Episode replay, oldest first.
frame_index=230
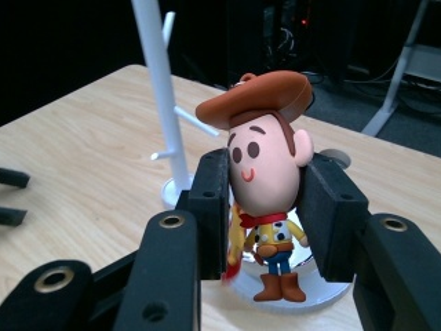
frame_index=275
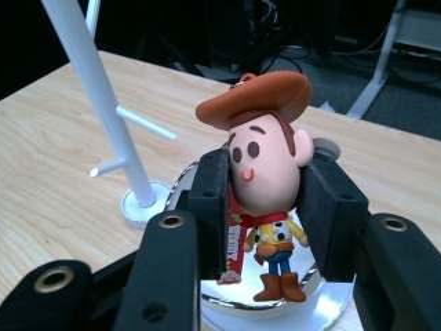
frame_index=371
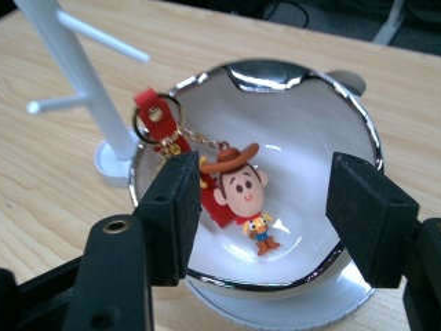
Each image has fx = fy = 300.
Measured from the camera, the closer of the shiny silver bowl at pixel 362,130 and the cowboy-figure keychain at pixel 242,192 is the shiny silver bowl.
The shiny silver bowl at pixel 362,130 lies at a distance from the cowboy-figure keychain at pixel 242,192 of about 78 mm.
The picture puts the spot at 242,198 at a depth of 185 mm.
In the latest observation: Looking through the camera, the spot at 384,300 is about 185 mm away.
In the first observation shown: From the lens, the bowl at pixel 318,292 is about 282 mm away.
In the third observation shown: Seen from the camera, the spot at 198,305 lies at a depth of 203 mm.
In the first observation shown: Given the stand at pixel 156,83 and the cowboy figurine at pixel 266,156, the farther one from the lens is the stand.
